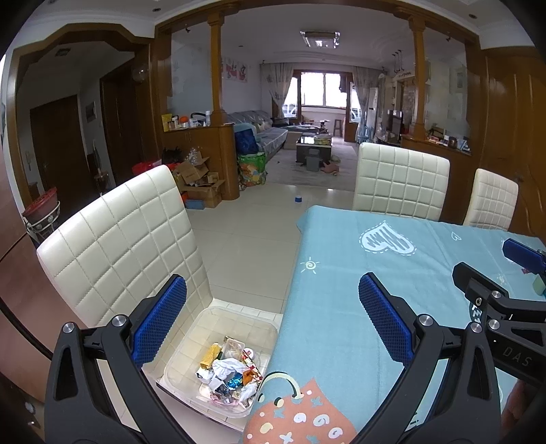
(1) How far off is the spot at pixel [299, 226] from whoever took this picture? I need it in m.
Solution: Seen from the camera, the spot at pixel [299, 226] lies at a depth of 0.707 m.
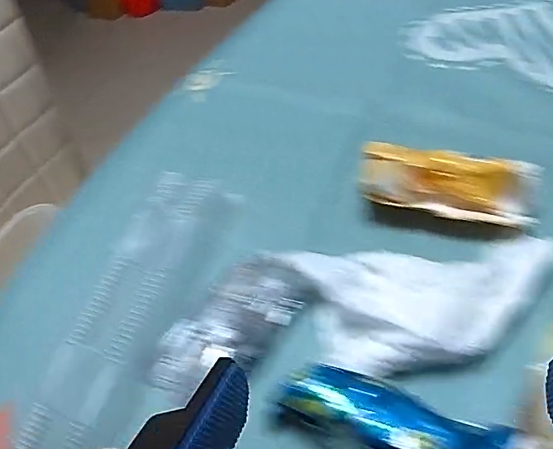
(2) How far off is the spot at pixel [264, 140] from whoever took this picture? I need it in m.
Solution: Seen from the camera, the spot at pixel [264, 140] lies at a depth of 0.301 m.
